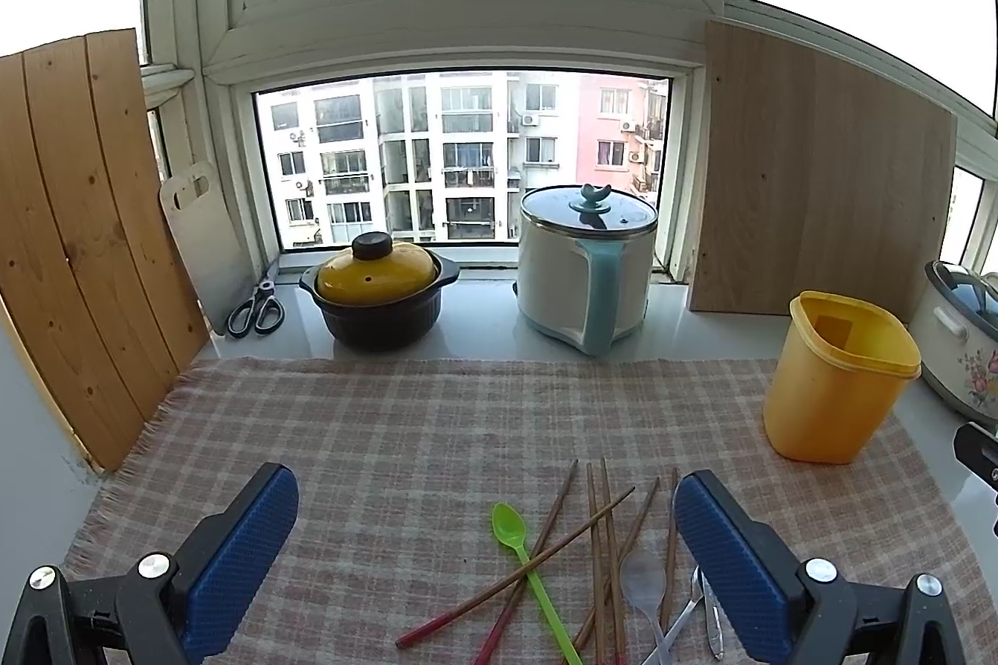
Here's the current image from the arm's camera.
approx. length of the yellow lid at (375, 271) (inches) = 5.7
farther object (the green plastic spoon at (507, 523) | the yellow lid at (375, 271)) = yellow lid
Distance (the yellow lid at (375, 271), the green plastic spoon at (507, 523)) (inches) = 12.3
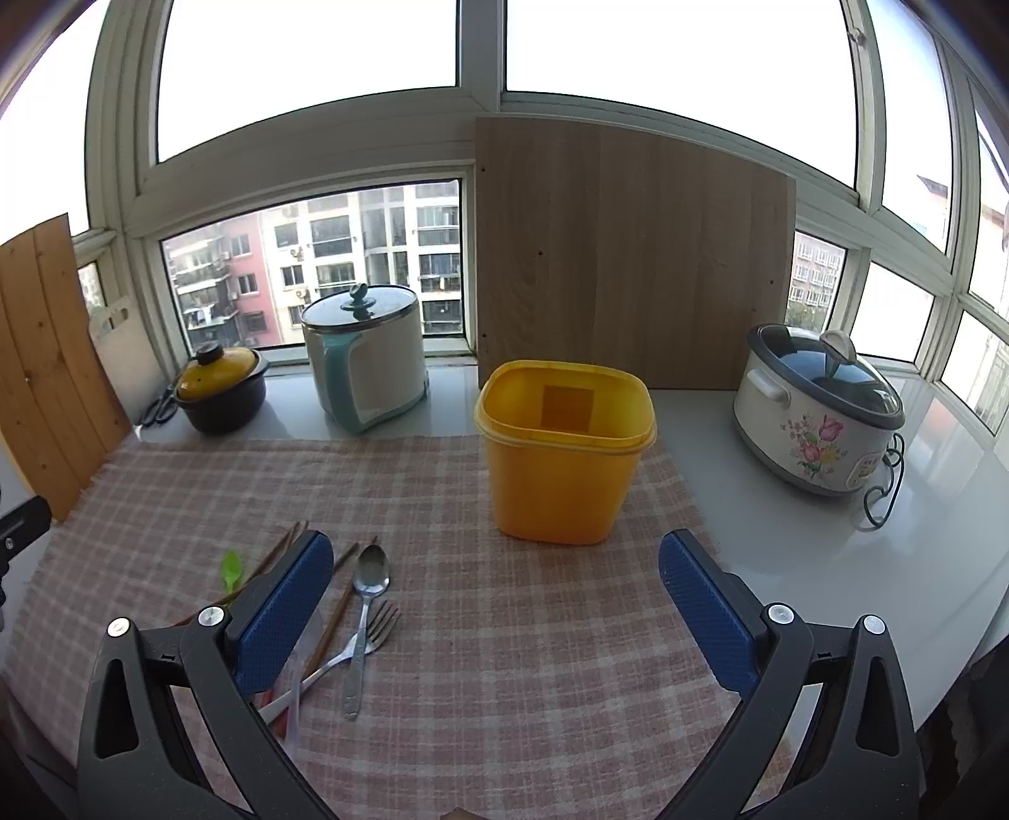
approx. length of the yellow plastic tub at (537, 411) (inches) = 6.7
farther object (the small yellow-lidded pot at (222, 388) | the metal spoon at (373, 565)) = small yellow-lidded pot
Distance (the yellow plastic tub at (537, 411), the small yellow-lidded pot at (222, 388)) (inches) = 17.6
